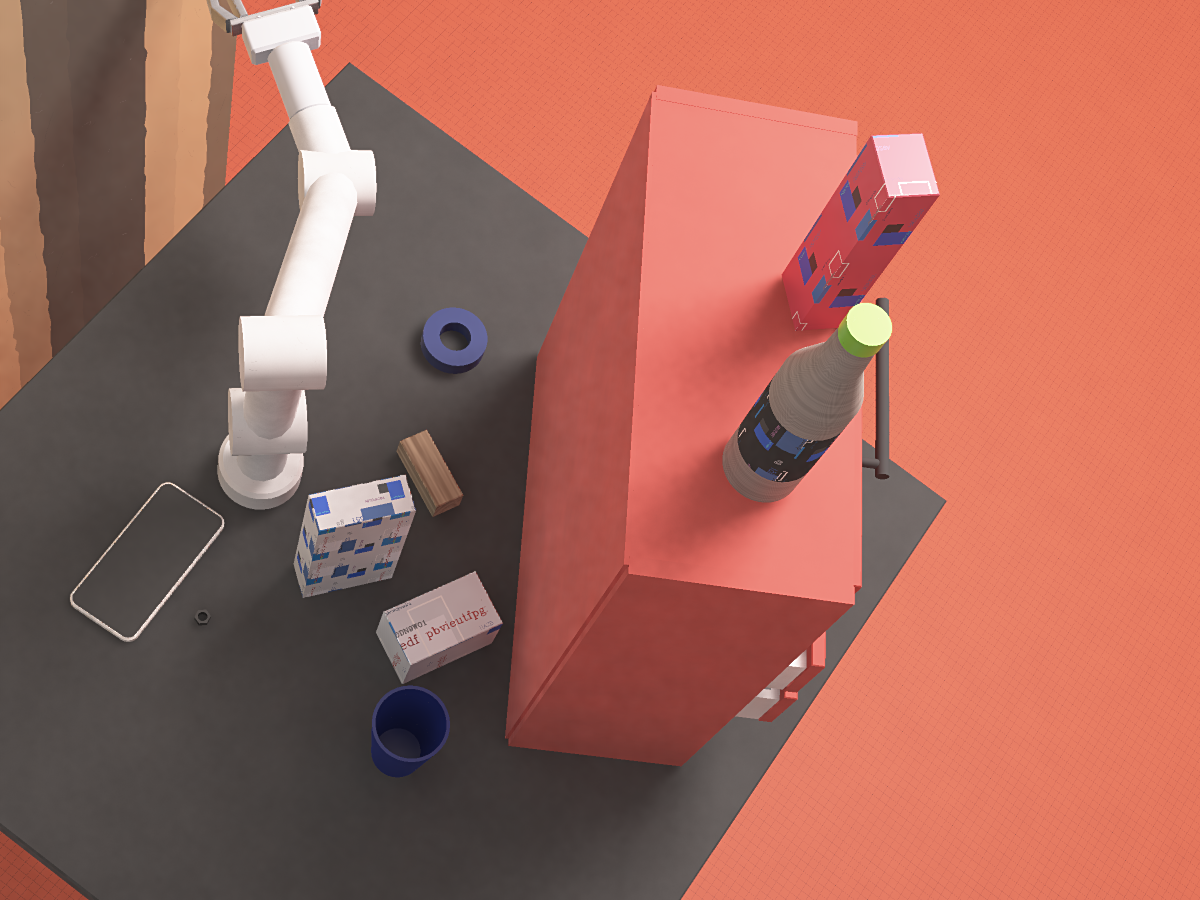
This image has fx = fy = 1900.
distance from camera to the point at (200, 507)? Tell me briefly.
Roughly 1.79 m from the viewpoint.
Tell me how far into the scene the box at pixel (353, 535) sits, measured from the camera. Answer in a sentence.
It's 1.67 m away.
Give me the depth of the bottle at pixel (804, 408). Answer in a sentence.
Its depth is about 1.26 m.
How far is the cup at pixel (407, 730) to the box at pixel (353, 535)? Answer in a sentence.
It comes to 0.21 m.
Tell me the distance from the viewpoint to the cup at pixel (407, 730). Tell me briefly.
Somewhere near 1.76 m.
I want to know how far the bottle at pixel (804, 408) is from the point at (21, 161). Tell me briefly.
Around 0.98 m.
Say the depth of the point at (21, 161). Tell me briefly.
Somewhere near 1.88 m.
